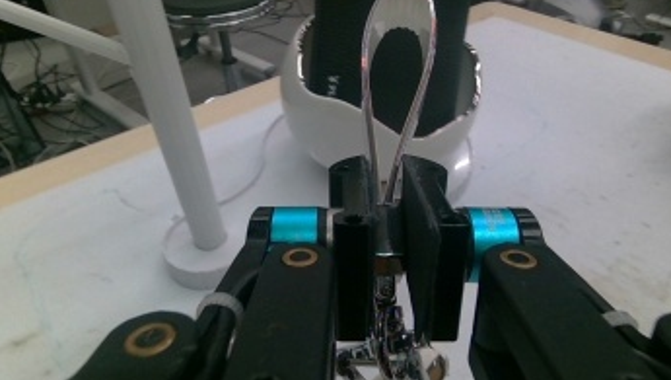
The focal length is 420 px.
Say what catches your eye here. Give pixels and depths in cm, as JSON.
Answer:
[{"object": "black block", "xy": [343, 14], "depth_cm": 25.5}]

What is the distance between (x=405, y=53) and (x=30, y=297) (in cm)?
27.1

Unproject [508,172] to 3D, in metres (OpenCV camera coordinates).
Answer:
(0.138, -0.014, 0.332)

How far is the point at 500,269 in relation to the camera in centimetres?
7.0

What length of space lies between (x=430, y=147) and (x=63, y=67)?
6.852 ft

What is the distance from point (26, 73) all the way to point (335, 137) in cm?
212.8

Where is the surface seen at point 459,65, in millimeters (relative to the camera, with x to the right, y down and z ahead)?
(81, -80, 270)

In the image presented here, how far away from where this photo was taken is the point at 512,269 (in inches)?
2.73

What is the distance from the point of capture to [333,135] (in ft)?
0.832

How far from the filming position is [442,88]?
0.270 meters

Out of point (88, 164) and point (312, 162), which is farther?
point (88, 164)

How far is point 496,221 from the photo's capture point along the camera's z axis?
83 mm

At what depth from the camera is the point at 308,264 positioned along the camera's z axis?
0.072m

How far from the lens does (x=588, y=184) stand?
1.050 ft

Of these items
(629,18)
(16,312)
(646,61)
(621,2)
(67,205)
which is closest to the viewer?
(16,312)

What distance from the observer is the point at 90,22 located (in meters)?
1.906

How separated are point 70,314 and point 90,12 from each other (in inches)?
82.93

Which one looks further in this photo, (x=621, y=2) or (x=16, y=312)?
(x=621, y=2)
